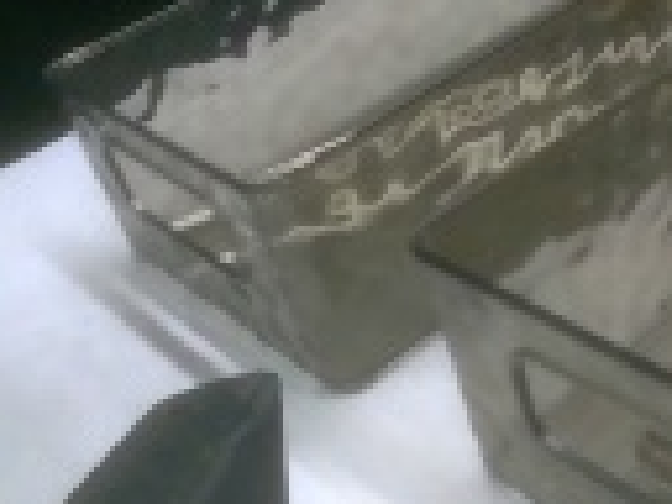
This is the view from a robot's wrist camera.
Tell me how far it is between the point at (107, 181) and the point at (301, 55). I need it in m. 0.103 meters.
Give me the range from the camera to the point at (55, 391). I need it in m. 0.399 meters.
Which sits closer to the camera, the point at (532, 427) or the point at (165, 91), in this frame? The point at (532, 427).
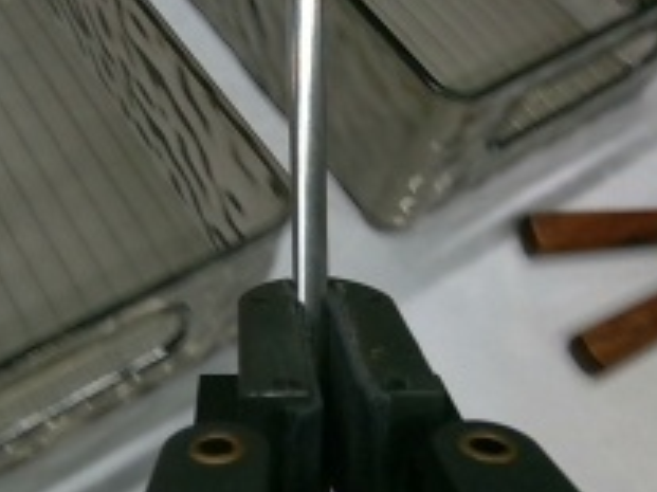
Tell me how far it is between the point at (131, 49) and the point at (252, 52). I need it in m. 0.065 meters.
Give me the range from the camera to the point at (461, 334). I need it in m. 0.247 meters.
Which sits closer to the camera, the point at (46, 55) or the point at (525, 52), in this frame? The point at (46, 55).
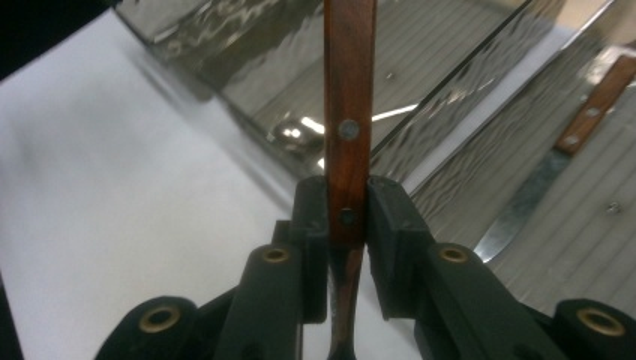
Tell me how far it is between the riveted brown handle at (347, 128) and the point at (210, 137). I need it in m. 0.253 meters.
Give me the range from the camera to the riveted brown handle at (347, 128). I need it in m. 0.082 meters.
Which sits closer to the camera, the point at (186, 80) or the knife at (558, 161), in this frame? The knife at (558, 161).
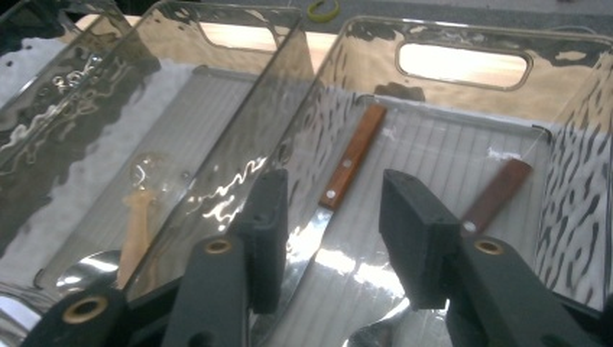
Tell me how far it is between the point at (133, 86) and the wood-handled knife at (352, 159). I need it in m. 0.213 meters.
Give me the range from the camera to the wood-handled knife at (352, 159). I need it in m. 0.240 meters.
Which sits closer to the camera, the point at (333, 194) or the point at (57, 46), in this frame? The point at (333, 194).
